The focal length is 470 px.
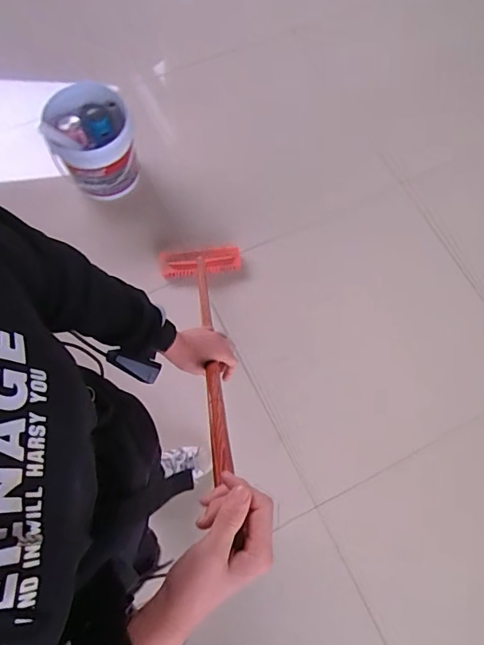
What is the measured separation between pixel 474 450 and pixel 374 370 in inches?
22.52

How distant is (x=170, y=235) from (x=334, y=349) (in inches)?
27.64

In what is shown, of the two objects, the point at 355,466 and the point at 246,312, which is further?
the point at 246,312

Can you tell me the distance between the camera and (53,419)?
1.057 feet

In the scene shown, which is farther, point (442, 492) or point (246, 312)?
point (442, 492)

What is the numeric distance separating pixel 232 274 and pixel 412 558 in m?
1.118

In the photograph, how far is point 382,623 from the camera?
144.3cm

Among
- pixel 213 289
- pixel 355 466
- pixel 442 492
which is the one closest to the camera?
pixel 355 466

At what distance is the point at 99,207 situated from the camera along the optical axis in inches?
68.03

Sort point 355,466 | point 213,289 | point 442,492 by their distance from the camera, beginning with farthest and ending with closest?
1. point 442,492
2. point 213,289
3. point 355,466

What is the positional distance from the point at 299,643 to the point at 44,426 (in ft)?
4.994

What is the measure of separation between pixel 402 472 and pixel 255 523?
1465 mm

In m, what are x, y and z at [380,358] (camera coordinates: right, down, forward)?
(0.437, 0.113, 1.468)

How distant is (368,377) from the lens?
1.454 m

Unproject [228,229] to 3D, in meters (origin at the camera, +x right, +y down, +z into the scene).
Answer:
(-0.047, -0.314, 1.580)

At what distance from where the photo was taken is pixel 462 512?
5.318 ft

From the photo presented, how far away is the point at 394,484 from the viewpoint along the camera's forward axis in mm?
1652

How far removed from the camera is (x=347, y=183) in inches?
64.15

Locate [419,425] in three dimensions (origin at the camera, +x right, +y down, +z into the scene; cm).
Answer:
(53.3, 30.9, 140.3)

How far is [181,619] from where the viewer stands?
345 millimetres

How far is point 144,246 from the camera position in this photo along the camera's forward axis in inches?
66.11

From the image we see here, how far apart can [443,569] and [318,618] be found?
44.8 centimetres

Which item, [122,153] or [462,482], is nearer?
[122,153]
